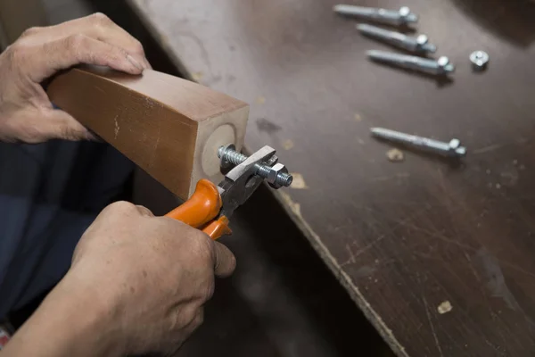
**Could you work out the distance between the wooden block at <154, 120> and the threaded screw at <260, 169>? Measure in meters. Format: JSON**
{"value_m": 0.09}

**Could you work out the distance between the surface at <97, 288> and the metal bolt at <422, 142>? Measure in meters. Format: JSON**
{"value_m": 0.35}

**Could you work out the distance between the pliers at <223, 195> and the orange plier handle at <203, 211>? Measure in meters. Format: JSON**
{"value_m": 0.02}

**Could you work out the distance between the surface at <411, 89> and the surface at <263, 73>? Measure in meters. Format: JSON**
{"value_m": 0.15}

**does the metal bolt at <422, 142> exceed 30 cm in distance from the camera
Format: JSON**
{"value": true}

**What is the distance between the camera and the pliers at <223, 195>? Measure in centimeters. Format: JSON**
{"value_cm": 46}

